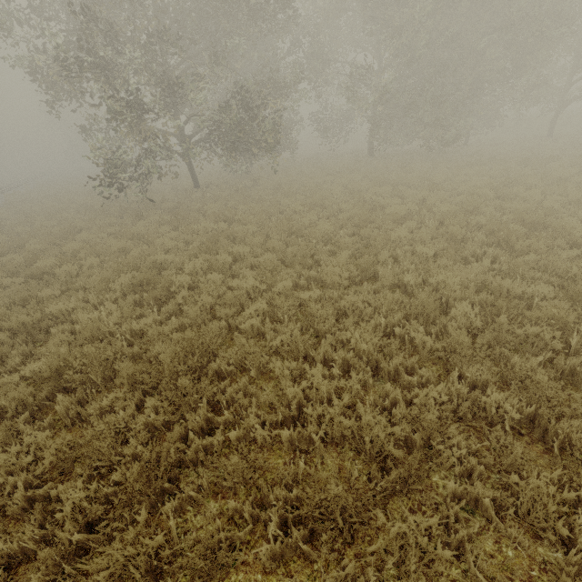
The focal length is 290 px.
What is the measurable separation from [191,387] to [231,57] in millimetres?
20806

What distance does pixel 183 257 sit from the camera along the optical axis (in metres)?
8.48

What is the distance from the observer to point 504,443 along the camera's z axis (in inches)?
131

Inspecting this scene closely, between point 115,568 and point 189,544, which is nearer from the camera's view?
point 115,568

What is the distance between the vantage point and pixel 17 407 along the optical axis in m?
4.26

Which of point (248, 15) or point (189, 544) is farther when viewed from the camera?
point (248, 15)

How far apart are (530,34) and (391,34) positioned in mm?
7324

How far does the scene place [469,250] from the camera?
7230 mm

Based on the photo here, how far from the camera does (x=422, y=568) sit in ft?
8.27

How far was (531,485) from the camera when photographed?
251 cm

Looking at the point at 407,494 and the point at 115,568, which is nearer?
the point at 115,568

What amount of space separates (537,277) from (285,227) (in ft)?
21.9

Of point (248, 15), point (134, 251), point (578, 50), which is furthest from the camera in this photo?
point (578, 50)

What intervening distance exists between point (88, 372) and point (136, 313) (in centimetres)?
172

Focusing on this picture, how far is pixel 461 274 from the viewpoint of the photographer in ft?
19.3

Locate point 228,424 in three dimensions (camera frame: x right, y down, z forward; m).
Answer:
(-0.84, 1.80, 3.92)

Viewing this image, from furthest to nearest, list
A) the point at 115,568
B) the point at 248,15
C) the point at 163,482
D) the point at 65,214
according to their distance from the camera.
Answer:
the point at 65,214, the point at 248,15, the point at 163,482, the point at 115,568

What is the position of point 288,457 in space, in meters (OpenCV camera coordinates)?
(-0.03, 2.00, 3.49)

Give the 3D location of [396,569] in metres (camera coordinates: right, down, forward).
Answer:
(0.92, 2.42, 2.53)

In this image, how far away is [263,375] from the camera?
469cm

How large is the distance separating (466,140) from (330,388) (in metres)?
25.3

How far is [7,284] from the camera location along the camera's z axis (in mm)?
8258

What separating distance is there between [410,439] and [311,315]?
2895 millimetres
